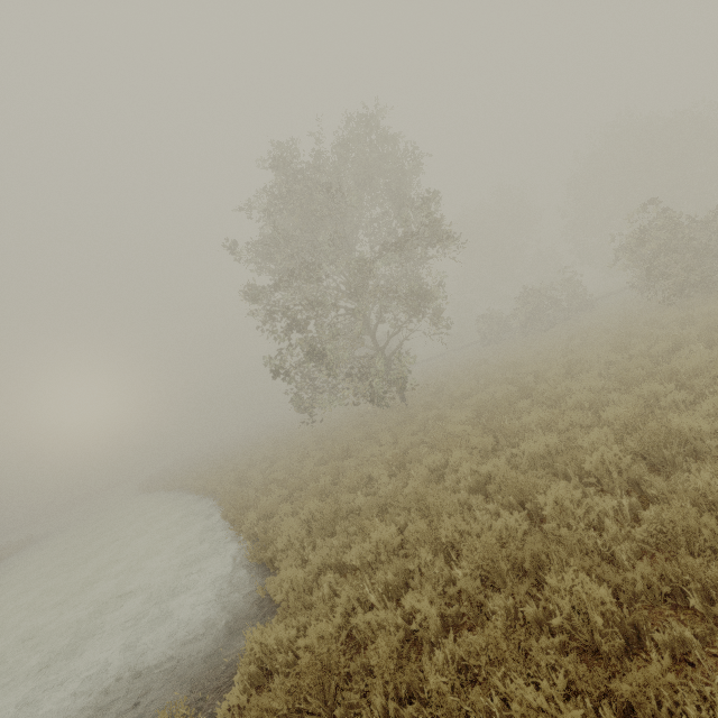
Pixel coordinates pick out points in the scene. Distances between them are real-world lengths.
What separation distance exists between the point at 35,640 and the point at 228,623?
8085 millimetres

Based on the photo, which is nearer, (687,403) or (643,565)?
(643,565)

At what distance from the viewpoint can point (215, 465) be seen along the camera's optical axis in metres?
27.8

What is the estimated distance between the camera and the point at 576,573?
3709mm

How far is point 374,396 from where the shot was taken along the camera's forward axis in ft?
48.2

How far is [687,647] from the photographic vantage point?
305 centimetres

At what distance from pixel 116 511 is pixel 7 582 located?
37.6ft

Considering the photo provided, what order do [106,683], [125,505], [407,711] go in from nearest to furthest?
1. [407,711]
2. [106,683]
3. [125,505]

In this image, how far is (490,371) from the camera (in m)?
18.5

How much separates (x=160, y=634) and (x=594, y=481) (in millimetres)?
8553

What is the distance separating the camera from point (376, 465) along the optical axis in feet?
36.4

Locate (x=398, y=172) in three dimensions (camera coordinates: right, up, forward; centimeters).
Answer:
(194, 911, 1750)

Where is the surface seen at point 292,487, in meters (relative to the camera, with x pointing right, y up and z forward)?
(-2.16, -4.16, 11.63)

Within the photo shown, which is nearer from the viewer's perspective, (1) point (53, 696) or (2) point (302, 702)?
(2) point (302, 702)

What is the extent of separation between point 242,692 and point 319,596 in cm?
135

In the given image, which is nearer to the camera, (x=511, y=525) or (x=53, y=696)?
(x=511, y=525)

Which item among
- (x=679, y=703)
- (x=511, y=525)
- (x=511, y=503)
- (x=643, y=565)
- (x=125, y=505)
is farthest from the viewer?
(x=125, y=505)

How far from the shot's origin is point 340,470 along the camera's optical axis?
11.5 meters

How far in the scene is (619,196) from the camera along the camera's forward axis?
3250cm
